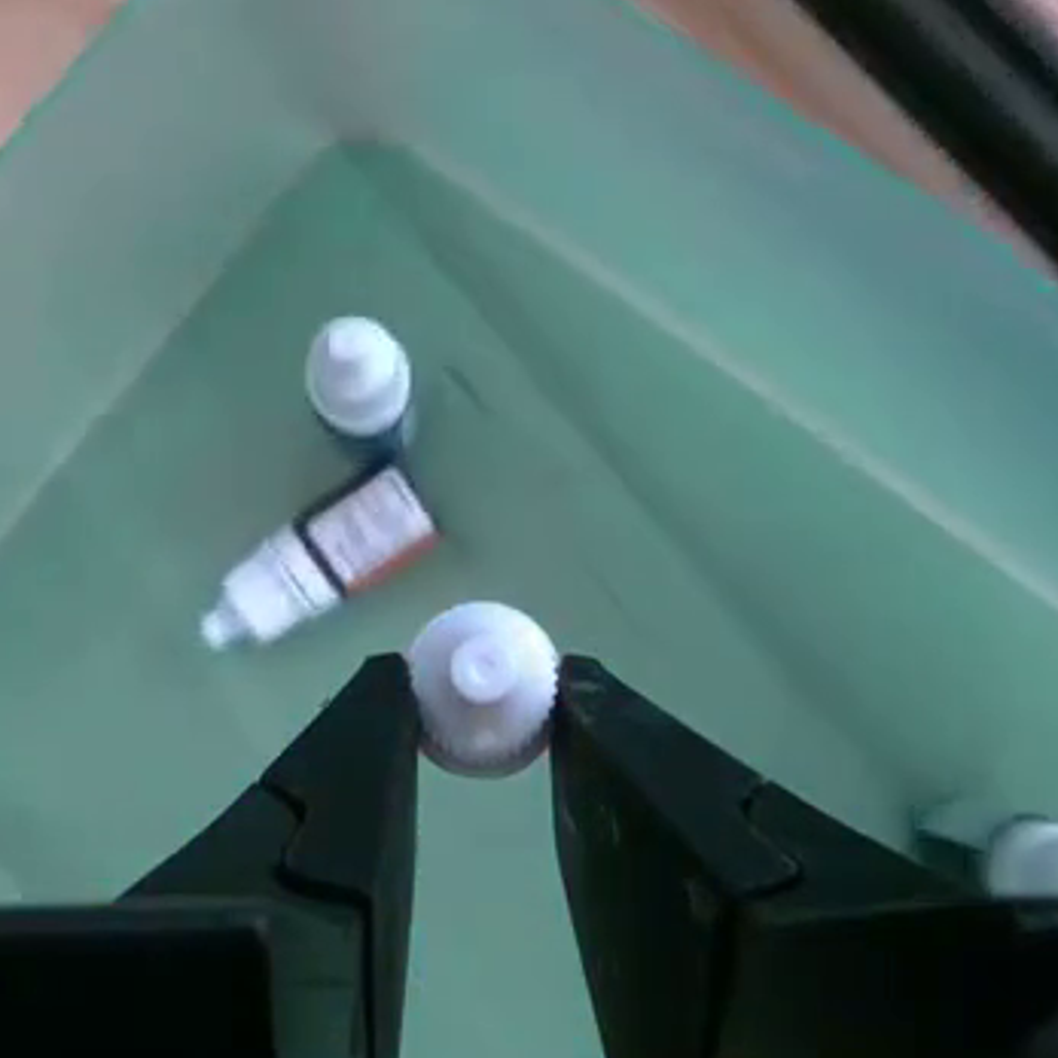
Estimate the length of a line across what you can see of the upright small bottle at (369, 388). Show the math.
True size ≈ 1.8 cm
Edge pixels: (306, 388), (410, 388)
Apparent size = 410 - 306 = 104 px
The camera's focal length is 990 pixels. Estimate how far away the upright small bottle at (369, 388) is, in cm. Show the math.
Distance = focal length × true size / apparent size = 990 × 1.8 / 104 = 17.1 cm
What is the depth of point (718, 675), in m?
0.19
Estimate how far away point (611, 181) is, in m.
0.21
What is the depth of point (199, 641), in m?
0.20
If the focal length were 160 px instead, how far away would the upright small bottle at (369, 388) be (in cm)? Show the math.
Distance = focal length × true size / apparent size = 160 × 1.8 / 104 = 2.8 cm
